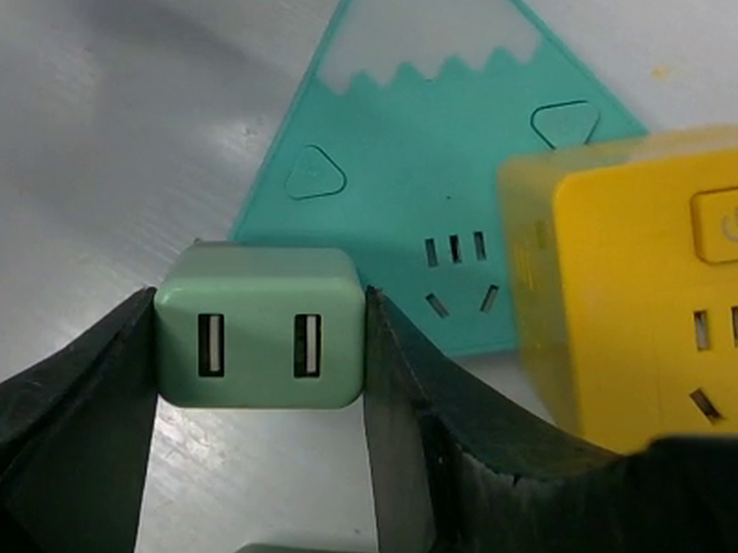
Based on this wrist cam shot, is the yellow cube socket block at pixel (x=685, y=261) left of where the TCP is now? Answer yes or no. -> no
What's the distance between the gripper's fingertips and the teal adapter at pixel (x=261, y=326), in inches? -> ~0.7 inches
